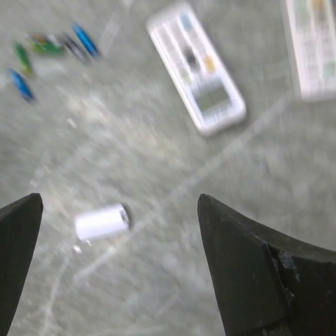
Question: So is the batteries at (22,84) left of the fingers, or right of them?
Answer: left

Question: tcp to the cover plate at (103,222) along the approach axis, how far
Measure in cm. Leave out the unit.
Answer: 6.0

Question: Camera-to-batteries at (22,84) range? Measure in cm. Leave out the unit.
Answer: 33.6

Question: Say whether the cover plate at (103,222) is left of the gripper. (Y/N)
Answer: Y.

